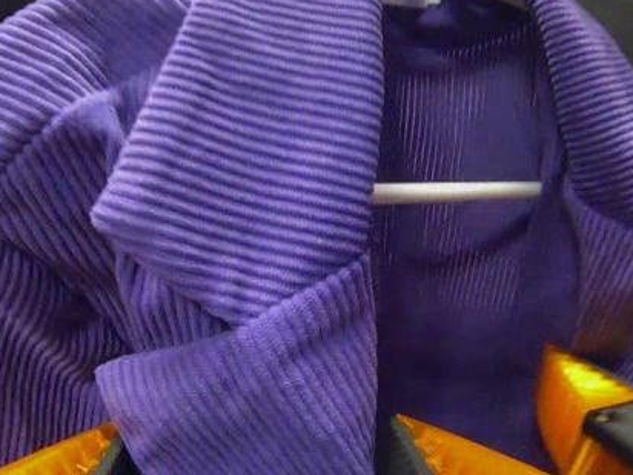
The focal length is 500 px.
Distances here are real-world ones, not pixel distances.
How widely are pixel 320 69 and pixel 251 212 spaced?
1.65 inches

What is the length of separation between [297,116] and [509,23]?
0.12m

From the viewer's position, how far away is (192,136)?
103 millimetres

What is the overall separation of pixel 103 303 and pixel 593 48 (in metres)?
0.18

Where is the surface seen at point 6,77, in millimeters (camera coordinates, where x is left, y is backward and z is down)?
(77, -99, -45)

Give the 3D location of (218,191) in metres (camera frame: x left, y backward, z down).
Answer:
(0.021, -0.103, -0.011)

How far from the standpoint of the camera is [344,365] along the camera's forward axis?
110 millimetres

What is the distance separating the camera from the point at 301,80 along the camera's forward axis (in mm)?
109

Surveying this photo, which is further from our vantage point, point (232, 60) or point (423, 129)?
point (423, 129)

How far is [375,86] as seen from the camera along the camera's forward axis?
111 mm

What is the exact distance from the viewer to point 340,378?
0.11 metres

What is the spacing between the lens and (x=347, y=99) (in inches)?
4.31

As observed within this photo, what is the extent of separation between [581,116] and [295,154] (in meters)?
0.10

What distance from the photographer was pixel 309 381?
0.344 ft

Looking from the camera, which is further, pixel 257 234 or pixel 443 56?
pixel 443 56

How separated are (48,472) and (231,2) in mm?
143

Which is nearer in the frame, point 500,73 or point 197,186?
point 197,186

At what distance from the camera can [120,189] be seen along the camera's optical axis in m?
0.10

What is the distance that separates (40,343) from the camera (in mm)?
121

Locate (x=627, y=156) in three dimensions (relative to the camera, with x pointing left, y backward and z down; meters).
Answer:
(-0.101, -0.133, -0.027)

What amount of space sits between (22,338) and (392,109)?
15.9 centimetres
